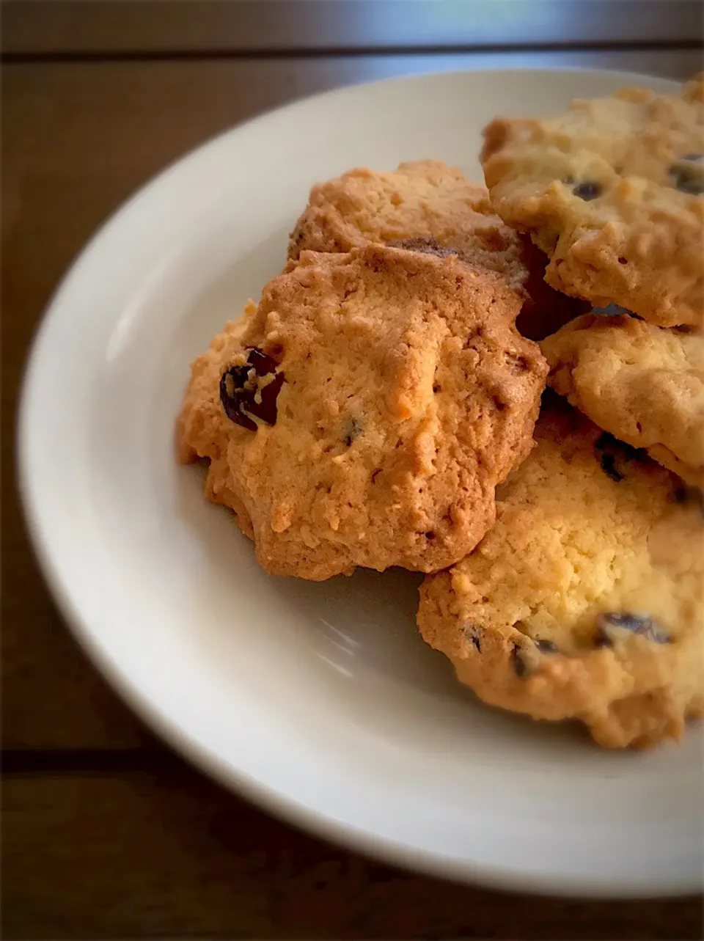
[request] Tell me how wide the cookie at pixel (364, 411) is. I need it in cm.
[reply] about 5.9 cm
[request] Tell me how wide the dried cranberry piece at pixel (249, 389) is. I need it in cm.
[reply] about 1.0 cm
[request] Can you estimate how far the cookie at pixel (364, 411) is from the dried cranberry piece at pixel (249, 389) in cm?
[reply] about 2.2 cm
